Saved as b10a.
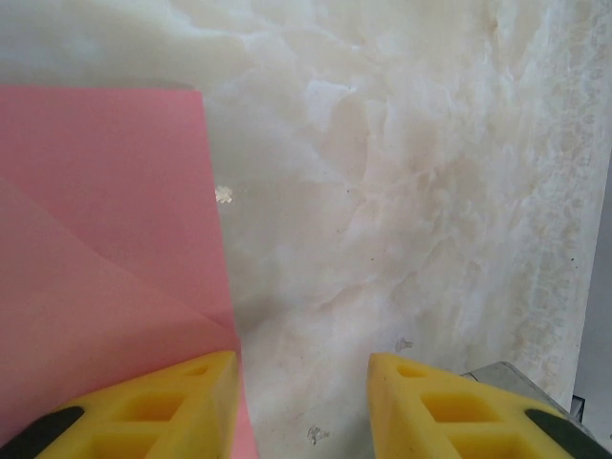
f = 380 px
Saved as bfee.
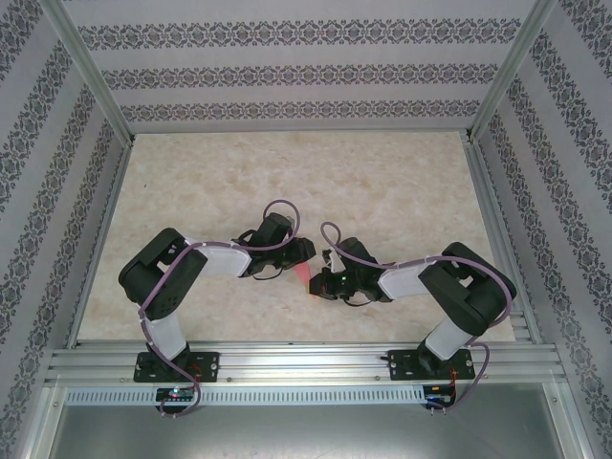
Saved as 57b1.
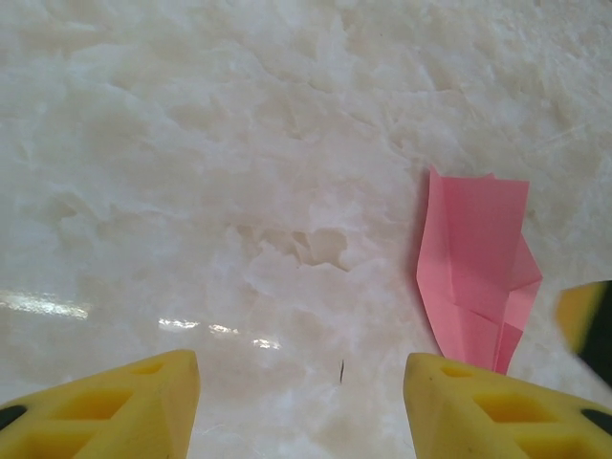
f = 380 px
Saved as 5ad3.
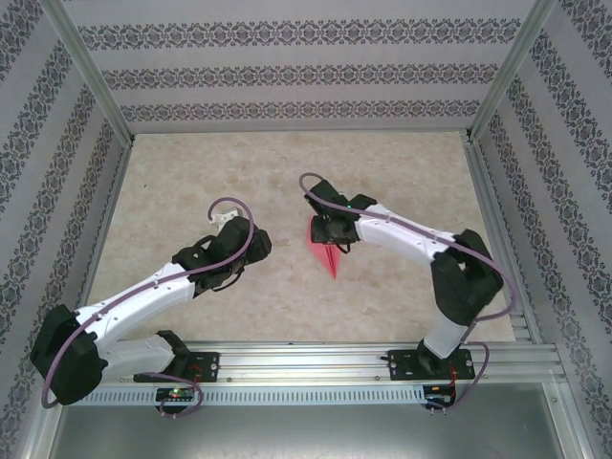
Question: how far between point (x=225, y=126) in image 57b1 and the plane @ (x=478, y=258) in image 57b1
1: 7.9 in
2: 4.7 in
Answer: 1

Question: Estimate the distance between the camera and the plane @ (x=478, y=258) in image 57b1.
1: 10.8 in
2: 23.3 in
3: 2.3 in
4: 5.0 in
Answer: 1

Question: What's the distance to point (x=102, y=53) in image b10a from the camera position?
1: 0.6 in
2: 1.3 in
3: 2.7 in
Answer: 3

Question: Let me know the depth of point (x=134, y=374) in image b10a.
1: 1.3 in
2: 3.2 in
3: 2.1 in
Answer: 2

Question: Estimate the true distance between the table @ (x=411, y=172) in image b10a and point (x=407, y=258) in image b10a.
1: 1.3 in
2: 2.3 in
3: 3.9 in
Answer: 1

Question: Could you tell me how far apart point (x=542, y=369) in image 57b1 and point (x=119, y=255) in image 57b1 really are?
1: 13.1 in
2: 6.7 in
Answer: 1

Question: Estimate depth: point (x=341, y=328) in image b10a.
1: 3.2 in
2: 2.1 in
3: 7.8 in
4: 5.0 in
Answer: 4

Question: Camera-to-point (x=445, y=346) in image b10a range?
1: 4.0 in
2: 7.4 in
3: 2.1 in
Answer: 2

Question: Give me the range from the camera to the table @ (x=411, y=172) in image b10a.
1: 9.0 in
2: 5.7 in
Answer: 2

